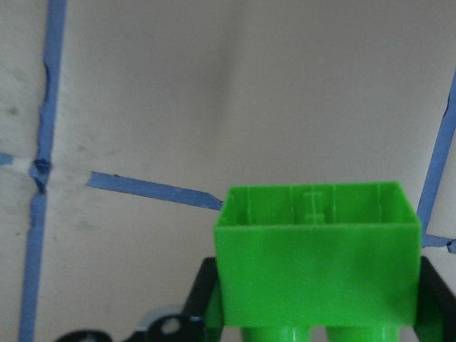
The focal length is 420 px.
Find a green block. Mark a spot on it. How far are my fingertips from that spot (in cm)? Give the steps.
Where the fingertips would meet: at (315, 279), depth ≈ 16.0 cm
Green block: at (312, 256), depth ≈ 12.8 cm
Ahead = object depth − fingertip depth = 12.8 − 16.0 = -3.2 cm
Right of the fingertips ≈ -0.3 cm
Down from the fingertips ≈ -1.9 cm
Total distance = √(ahead² + right² + down²) = √((-3.2)² + (-0.3)² + (-1.9)²) = 3.7 cm
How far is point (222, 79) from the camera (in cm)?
24.6
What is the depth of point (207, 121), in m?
0.250
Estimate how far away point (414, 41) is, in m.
0.246
